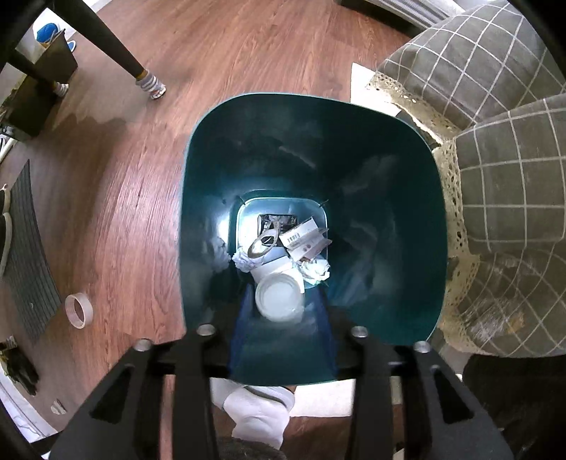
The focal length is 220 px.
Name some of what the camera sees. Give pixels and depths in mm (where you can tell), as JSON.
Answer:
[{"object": "bin", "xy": [311, 149], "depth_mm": 239}, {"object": "torn carton", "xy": [304, 240], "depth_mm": 401}, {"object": "tape roll", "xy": [78, 311]}, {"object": "clear plastic lid", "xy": [279, 297]}]

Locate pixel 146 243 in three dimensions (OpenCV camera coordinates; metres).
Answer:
(-0.280, 0.019, 0.387)

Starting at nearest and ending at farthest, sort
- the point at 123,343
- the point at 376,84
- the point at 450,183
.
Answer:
1. the point at 450,183
2. the point at 376,84
3. the point at 123,343

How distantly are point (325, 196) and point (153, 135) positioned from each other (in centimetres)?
41.1

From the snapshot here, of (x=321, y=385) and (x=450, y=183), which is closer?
(x=450, y=183)

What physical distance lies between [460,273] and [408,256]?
0.418 ft

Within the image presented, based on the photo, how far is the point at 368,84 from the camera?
0.878 feet

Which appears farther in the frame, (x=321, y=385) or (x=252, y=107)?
(x=321, y=385)

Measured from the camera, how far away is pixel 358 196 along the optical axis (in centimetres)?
30.9

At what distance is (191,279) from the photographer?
15.0cm

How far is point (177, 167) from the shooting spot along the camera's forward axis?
406mm

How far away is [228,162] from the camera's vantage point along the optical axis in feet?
0.762

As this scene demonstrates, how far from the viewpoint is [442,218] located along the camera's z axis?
16.3cm

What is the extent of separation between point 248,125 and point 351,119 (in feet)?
0.310

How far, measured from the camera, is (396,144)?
0.188 meters

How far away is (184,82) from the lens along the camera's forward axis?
417mm

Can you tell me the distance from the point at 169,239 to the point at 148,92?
1.234 ft

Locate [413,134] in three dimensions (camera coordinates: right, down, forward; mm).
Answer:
(126, -95, 164)
